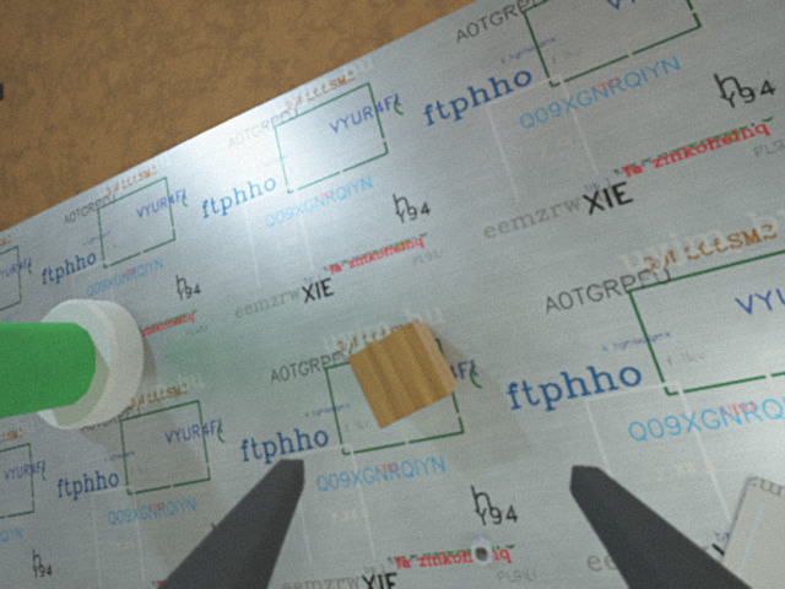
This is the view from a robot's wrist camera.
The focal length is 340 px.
What horizontal-and-vertical displacement aligns the gripper with the nut in inches? 1.2 inches to the right and 3.8 inches down.
What horizontal-and-vertical displacement aligns the gripper with pixel column 415, row 101 in inches? 0.0 inches to the left and 5.4 inches up.
What horizontal-and-vertical displacement aligns the gripper with pixel column 545, row 313 in inches? 2.5 inches to the right and 0.8 inches up.
What horizontal-and-vertical displacement aligns the gripper with pixel column 407, row 291 in inches? 0.2 inches to the left and 1.1 inches up.
